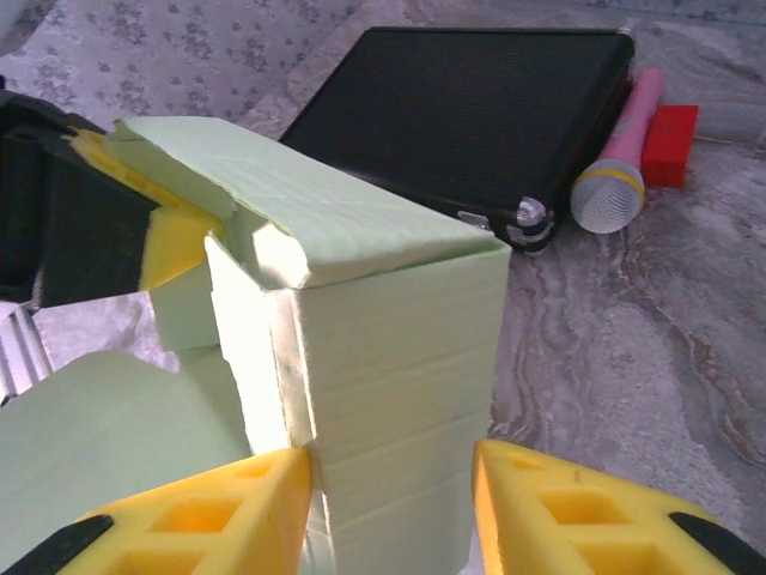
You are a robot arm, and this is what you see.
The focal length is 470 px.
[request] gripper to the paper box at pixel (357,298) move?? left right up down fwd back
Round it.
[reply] Travel 1 centimeter to the left, 4 centimeters up and 0 centimeters forward.
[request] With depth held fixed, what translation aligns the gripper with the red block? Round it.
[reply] Just 23 centimeters to the right and 3 centimeters up.
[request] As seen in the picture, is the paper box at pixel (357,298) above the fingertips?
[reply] Yep.
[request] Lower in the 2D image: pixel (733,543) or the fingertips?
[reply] In the 2D image, pixel (733,543) appears lower than the fingertips.
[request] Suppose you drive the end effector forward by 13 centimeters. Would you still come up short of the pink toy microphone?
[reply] yep
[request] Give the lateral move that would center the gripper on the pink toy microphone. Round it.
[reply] About 16 centimeters to the right, I think.
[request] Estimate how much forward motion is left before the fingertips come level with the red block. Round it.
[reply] 31 centimeters from the fingertips.
